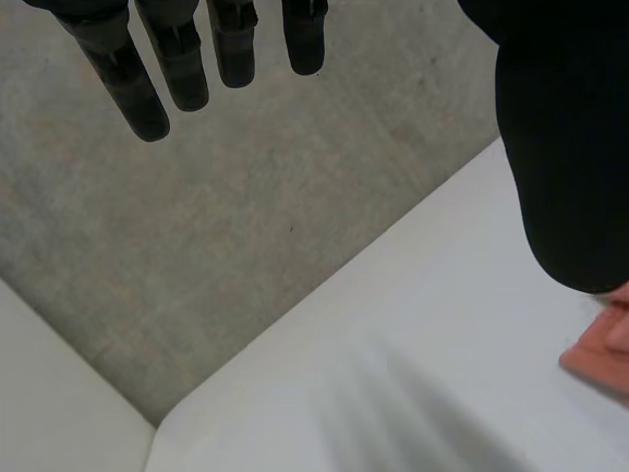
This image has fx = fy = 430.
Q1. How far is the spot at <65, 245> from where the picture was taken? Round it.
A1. About 61 cm

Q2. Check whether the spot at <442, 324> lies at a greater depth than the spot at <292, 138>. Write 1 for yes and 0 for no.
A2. 0

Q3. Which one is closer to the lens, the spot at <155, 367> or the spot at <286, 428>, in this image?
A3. The spot at <286, 428>

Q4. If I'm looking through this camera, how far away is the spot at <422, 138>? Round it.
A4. About 69 cm

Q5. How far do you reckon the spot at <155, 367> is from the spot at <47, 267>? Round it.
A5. About 21 cm

